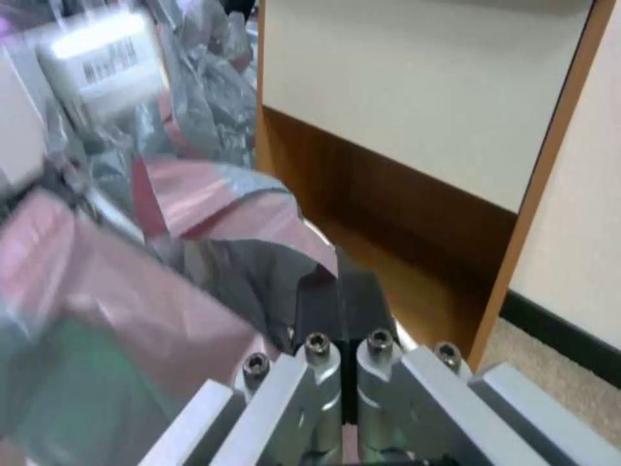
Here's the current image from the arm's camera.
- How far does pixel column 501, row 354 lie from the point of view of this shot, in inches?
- about 23.8 inches
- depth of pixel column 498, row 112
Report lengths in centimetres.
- about 30.5 centimetres
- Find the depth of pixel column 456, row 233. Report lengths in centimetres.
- about 66.4 centimetres
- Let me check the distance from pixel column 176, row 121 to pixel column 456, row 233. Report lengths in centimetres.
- about 60.7 centimetres
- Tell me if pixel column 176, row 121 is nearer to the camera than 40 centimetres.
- no
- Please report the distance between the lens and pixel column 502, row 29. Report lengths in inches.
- about 11.2 inches
